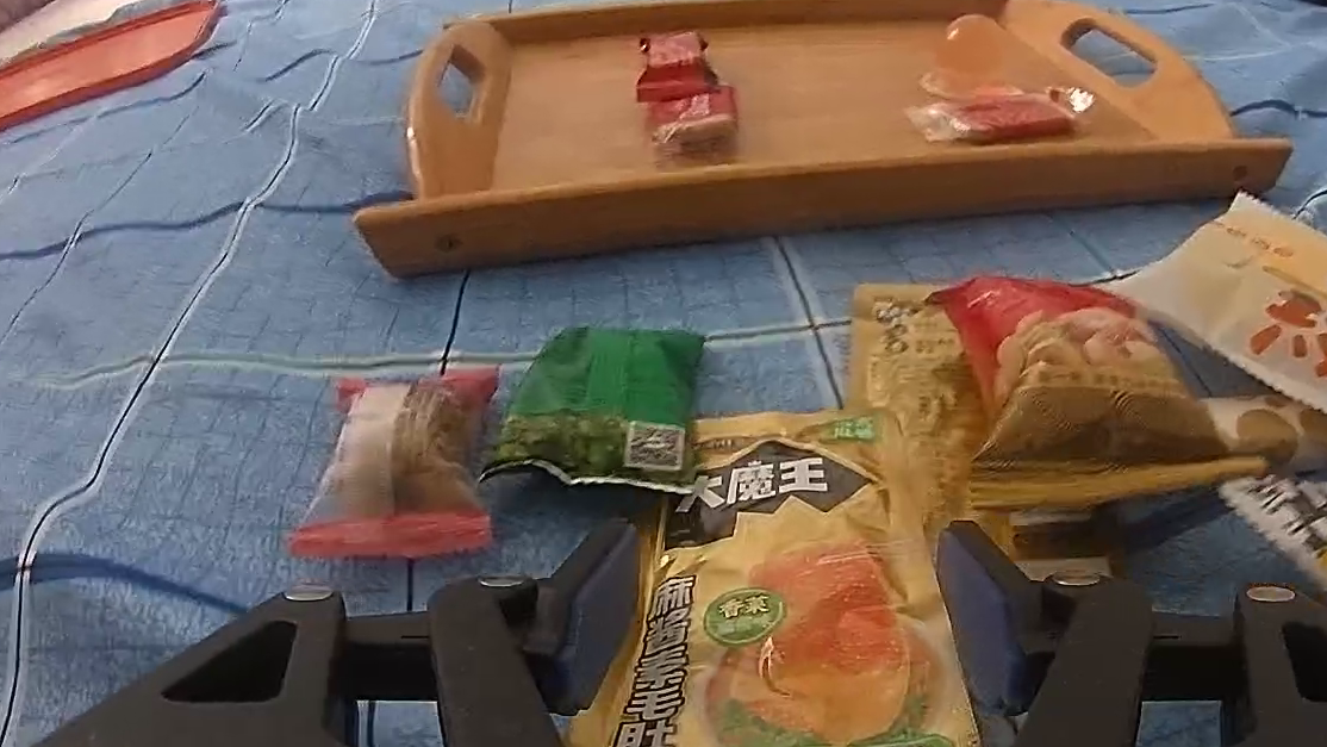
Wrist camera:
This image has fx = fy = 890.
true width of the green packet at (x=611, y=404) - 1.8 in
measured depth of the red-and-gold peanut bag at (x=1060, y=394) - 7.2 in
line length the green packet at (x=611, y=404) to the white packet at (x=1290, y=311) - 7.3 in
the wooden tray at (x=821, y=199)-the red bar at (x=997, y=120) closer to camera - the wooden tray
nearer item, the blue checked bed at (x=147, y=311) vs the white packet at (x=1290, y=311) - the white packet
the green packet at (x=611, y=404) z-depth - 8.4 in
